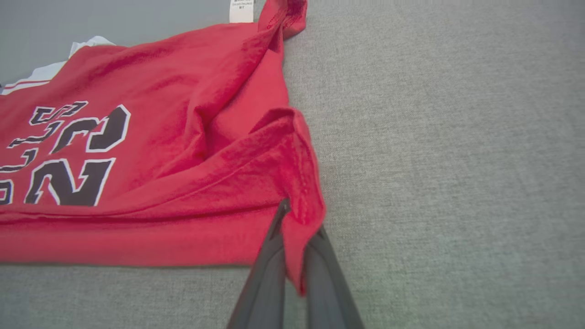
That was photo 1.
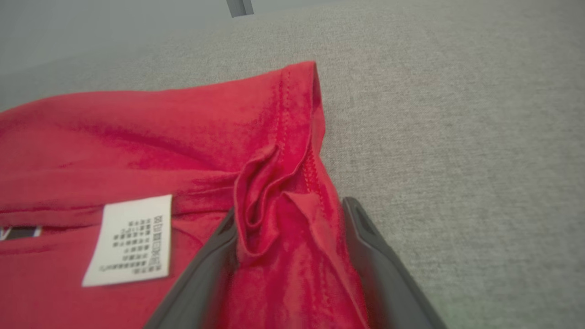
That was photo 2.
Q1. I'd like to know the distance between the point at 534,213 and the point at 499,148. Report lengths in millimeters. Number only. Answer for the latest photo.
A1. 32

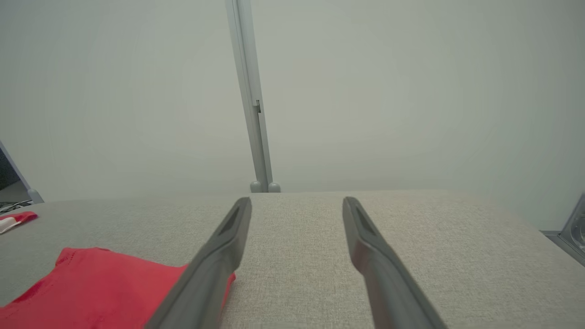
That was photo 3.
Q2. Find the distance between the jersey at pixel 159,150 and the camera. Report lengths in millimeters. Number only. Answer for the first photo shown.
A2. 145

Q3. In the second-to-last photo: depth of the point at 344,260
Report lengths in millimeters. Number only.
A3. 84

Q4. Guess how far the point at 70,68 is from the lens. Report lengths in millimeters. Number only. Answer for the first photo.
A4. 227

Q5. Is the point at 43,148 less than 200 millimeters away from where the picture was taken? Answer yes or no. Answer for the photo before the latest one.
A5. yes

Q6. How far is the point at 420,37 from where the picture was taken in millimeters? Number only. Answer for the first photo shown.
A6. 177

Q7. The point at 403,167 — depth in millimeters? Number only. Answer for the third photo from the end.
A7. 119

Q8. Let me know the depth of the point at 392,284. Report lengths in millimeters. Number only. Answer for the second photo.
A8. 64

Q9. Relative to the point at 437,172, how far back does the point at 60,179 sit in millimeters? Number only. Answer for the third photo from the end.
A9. 37

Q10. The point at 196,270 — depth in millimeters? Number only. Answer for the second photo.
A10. 68

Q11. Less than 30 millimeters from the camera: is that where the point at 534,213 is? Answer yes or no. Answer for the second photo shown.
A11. no

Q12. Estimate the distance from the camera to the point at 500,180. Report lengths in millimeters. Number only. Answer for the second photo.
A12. 91

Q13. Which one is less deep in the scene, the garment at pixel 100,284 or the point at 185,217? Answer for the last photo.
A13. garment at pixel 100,284

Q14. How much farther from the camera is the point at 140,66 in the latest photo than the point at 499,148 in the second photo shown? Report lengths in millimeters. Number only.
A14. 539

